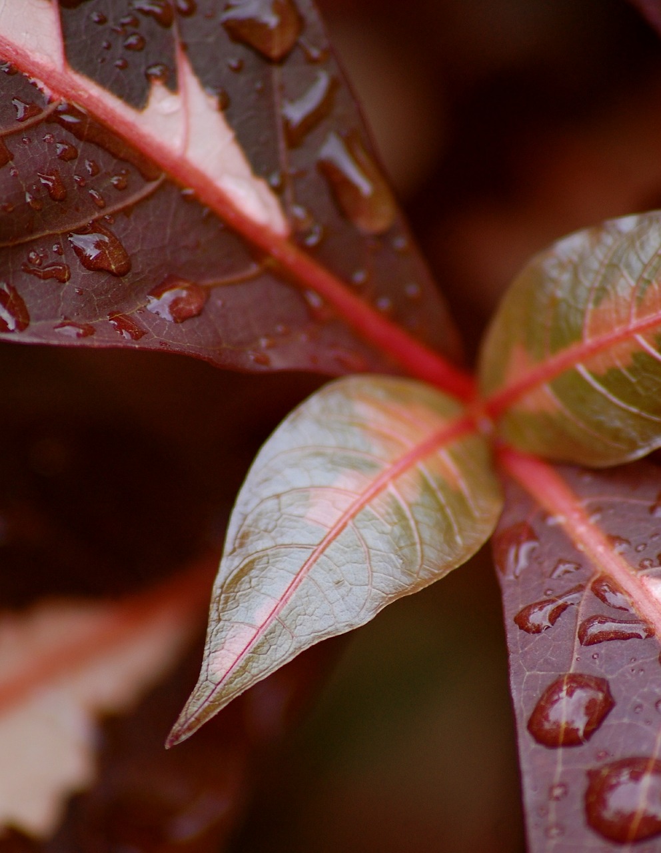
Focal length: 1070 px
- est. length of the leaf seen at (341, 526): 33 mm
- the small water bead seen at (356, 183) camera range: 94 mm
